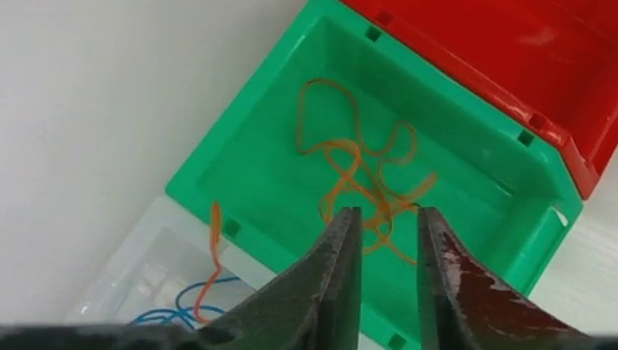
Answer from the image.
Compared with pixel <210, 26>, is pixel <176, 218> closer to the camera?
yes

Is the distance from the camera to pixel <255, 332> smaller than the distance from the camera to the green bin at <259, 108>?
yes

Does the camera see pixel <394, 229> at a greater distance than pixel <228, 219>?
yes

When you look at this photo, can you tell me which of the two, pixel <298, 326> or pixel <558, 217>, is positioned farther away from the camera that took it?
pixel <558, 217>

